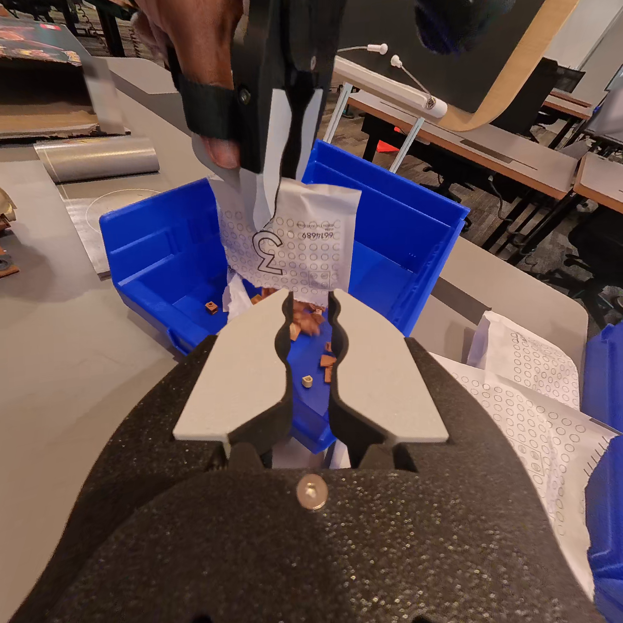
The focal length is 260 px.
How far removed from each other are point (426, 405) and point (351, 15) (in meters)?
0.537

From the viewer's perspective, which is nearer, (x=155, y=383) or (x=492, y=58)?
(x=155, y=383)

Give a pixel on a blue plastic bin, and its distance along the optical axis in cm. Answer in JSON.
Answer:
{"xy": [152, 256], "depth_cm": 21.9}

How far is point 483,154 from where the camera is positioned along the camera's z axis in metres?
1.245

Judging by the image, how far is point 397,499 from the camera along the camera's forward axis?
49 millimetres

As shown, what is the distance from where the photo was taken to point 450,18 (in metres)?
0.103

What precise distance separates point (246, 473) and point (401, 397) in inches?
1.75

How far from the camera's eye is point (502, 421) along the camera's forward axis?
21.4cm

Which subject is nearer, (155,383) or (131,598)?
(131,598)

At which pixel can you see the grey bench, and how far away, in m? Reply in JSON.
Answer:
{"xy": [60, 354], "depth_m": 0.215}

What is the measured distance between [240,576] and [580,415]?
28.5 centimetres

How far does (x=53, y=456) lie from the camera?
0.175 meters

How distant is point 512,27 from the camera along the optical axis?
277 millimetres

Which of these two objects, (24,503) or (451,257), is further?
(451,257)

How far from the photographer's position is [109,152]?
351mm

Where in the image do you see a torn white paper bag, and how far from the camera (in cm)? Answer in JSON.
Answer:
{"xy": [303, 242], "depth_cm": 20.1}

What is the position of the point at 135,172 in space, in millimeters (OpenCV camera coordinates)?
(-256, -202, 380)

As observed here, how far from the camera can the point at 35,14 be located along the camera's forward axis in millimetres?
2747

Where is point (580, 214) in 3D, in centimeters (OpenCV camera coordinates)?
(279.8, -100.9, 271.4)

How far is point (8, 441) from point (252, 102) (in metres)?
0.261
